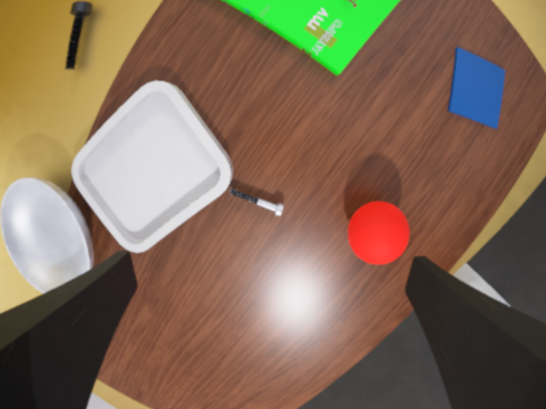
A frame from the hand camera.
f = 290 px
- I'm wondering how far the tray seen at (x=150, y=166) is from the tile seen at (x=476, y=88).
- 10.9 inches
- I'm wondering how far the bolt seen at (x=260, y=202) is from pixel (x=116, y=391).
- 14.3 inches
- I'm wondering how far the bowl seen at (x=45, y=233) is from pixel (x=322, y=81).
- 11.7 inches
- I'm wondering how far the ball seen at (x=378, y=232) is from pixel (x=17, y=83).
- 13.9 inches
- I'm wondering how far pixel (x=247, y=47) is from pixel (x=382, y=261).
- 7.2 inches
